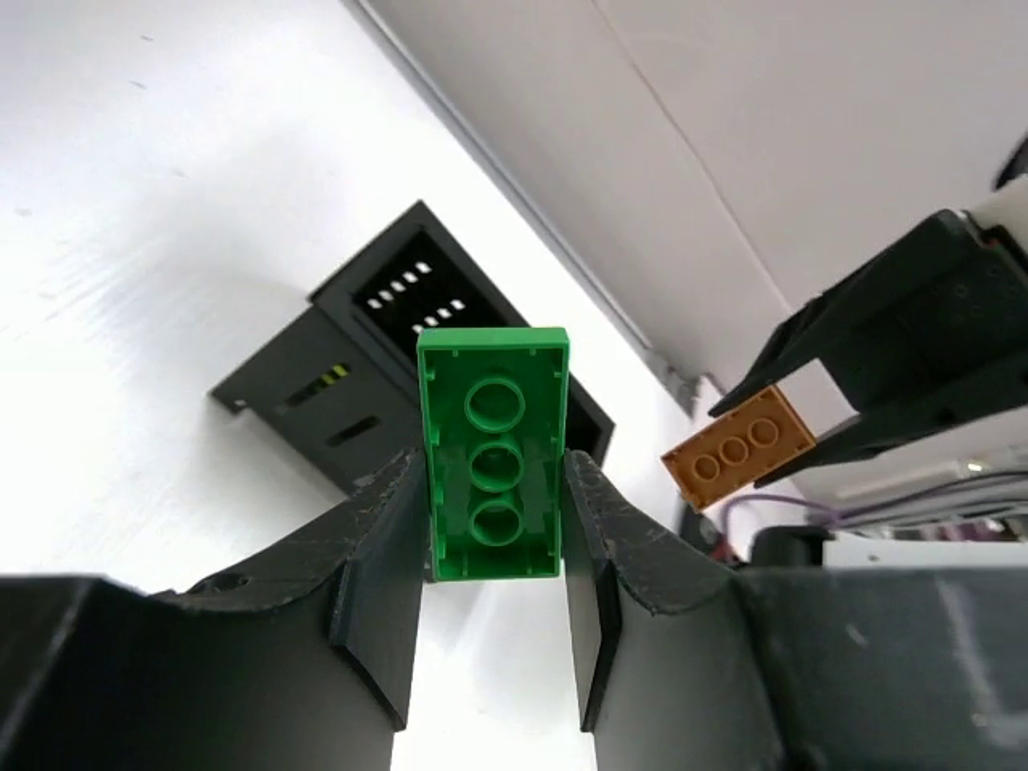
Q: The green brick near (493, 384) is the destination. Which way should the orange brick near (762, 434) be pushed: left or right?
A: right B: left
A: B
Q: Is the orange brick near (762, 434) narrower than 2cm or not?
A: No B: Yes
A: A
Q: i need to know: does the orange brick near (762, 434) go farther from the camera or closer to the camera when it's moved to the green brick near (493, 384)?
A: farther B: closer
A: B
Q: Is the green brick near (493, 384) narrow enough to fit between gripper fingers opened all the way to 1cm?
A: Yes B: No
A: B
